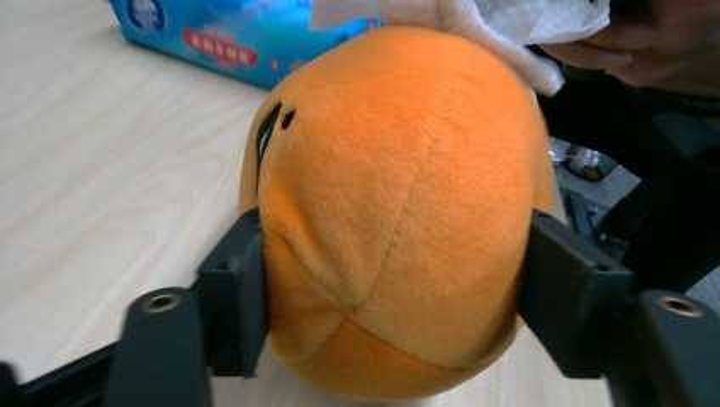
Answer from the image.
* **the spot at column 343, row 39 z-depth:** 25 centimeters.
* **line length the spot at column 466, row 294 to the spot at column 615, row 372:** 3 centimeters.
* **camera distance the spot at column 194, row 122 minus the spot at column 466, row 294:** 17 centimeters.
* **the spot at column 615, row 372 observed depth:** 7 centimeters.
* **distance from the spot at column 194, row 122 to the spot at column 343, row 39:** 12 centimeters.
